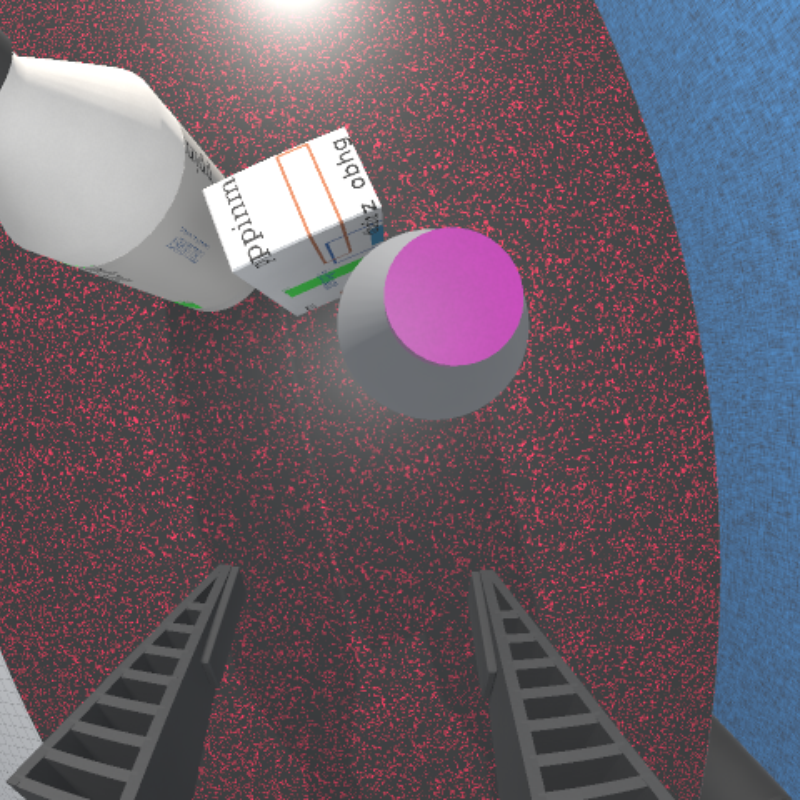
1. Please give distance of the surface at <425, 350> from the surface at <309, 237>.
~2.9 in
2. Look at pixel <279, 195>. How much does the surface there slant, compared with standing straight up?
~90 degrees
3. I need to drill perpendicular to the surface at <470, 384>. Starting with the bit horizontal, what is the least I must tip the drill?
~27 degrees
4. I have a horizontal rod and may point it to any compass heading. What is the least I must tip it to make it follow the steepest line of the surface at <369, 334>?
~63 degrees
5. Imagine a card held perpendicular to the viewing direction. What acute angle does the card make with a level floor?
~2 degrees
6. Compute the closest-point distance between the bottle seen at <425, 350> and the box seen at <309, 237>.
~0.4 in
